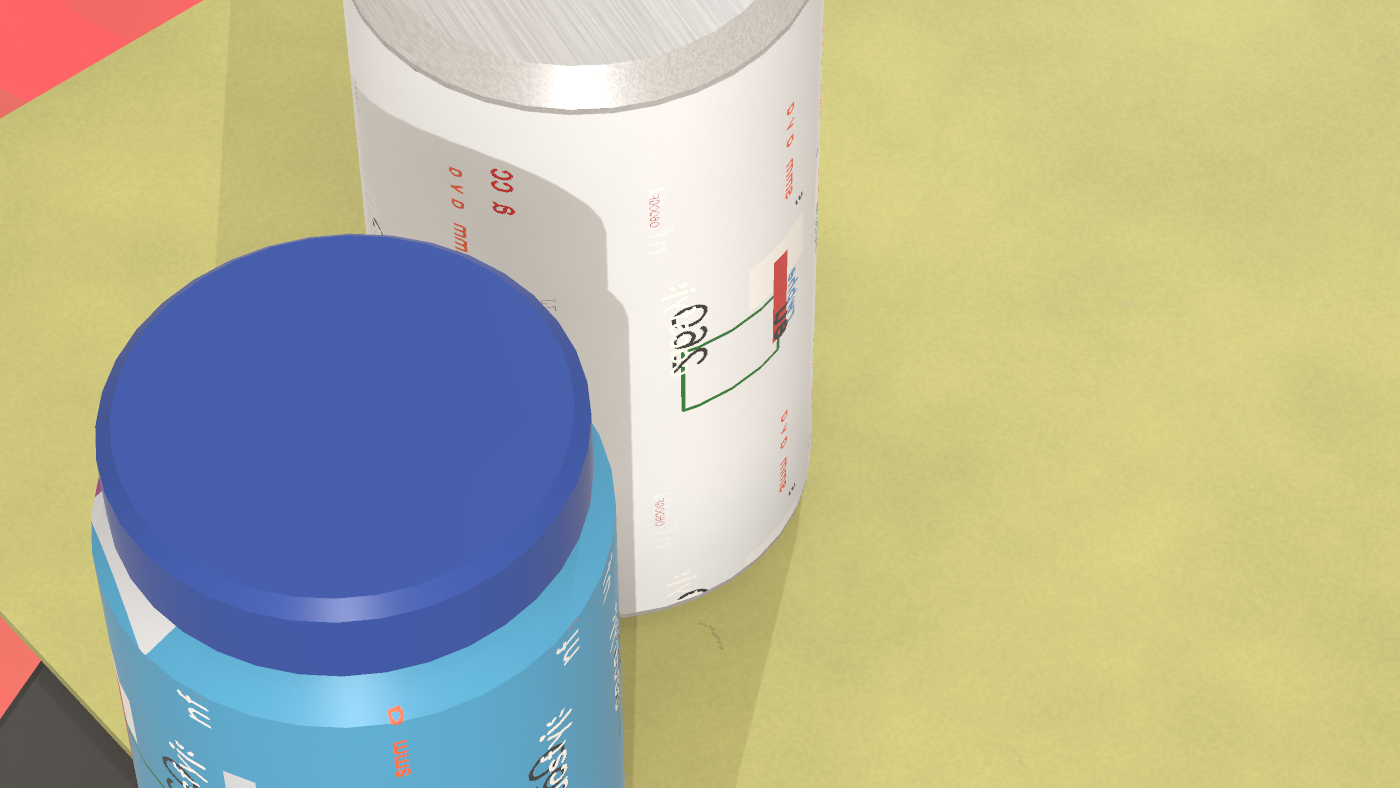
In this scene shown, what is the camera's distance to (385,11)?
547 millimetres

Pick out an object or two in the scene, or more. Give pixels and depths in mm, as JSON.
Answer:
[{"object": "jar", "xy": [358, 530], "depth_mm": 489}]

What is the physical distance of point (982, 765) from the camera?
616mm

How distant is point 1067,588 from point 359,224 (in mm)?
136

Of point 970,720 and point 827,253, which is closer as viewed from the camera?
point 970,720

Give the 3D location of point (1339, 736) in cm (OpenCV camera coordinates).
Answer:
(9.6, 5.1, 61.9)

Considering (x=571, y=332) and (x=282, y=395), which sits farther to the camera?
(x=571, y=332)

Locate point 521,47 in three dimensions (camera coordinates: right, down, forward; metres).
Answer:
(-0.023, -0.045, 0.541)

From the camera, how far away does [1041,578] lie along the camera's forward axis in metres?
0.637

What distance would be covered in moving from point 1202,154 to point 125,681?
0.246 metres

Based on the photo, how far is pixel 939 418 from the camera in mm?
657

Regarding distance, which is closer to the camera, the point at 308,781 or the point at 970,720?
the point at 308,781

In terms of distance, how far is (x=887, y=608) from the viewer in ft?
2.080

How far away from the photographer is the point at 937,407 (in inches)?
25.93

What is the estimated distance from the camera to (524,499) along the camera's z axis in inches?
19.36

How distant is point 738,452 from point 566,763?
0.095 metres

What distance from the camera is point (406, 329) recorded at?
0.508 meters

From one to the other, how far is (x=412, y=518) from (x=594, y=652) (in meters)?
0.039
